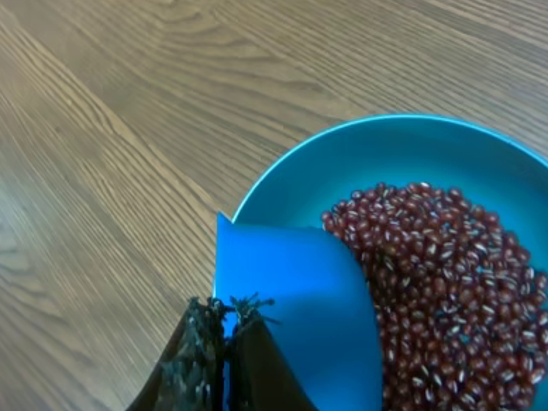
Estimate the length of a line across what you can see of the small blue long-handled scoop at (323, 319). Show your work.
True span: about 6.4 cm
Opposite edges: (237, 225), (381, 382)
Apparent span = sqrt((381 - 237)^2 + (382 - 225)^2) = 213 px
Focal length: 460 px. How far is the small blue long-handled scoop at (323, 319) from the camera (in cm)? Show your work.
Depth = focal length * true span / apparent span = 460 * 6.4 / 213 = 13.8 cm
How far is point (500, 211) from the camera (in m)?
0.23
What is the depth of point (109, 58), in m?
0.46
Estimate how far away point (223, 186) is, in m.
0.36
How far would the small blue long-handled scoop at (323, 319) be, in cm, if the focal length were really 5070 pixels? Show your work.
Depth = focal length * true span / apparent span = 5070 * 6.4 / 213 = 152.3 cm
